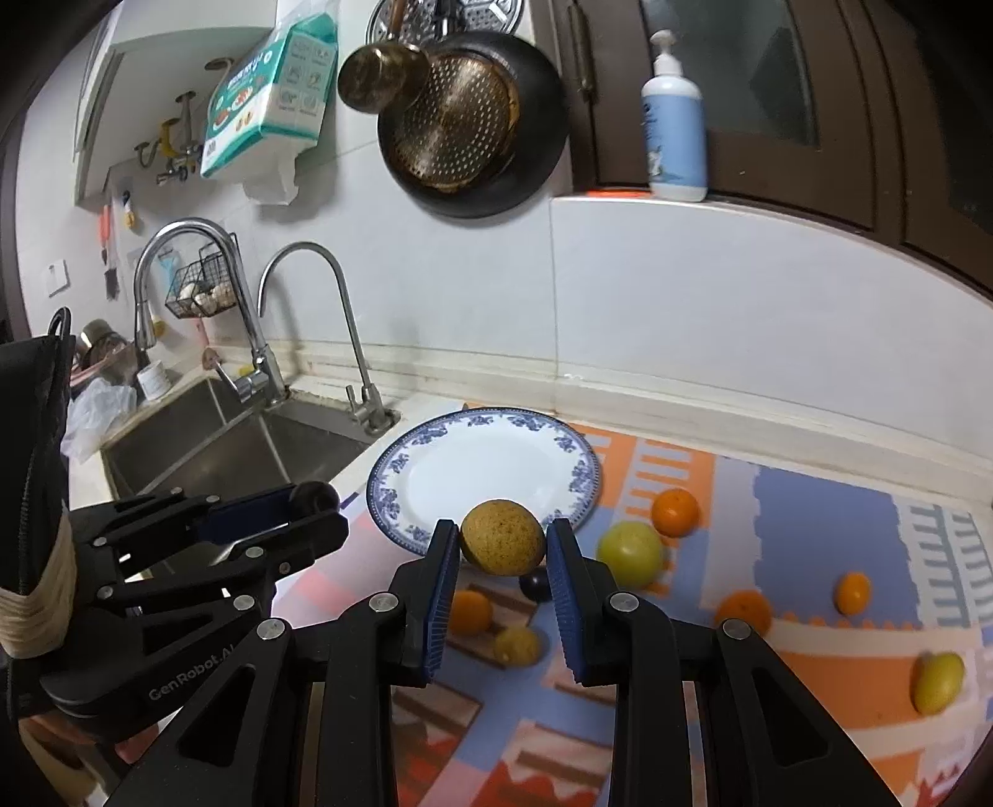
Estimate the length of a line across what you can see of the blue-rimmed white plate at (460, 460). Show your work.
Physical size ≈ 21.8 cm
Edge pixels: (367, 496), (594, 455)
Apparent size = √((594 − 367)² + (496 − 455)²) = 231 px
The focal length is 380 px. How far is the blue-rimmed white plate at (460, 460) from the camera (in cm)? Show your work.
Distance from the camera = focal length × physical size / apparent size = 380 × 21.8 / 231 = 35.9 cm
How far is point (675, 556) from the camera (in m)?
0.263
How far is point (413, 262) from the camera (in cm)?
43.9
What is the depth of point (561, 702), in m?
0.183
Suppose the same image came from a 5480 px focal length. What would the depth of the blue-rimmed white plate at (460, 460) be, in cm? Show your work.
Distance from the camera = focal length × physical size / apparent size = 5480 × 21.8 / 231 = 517.2 cm
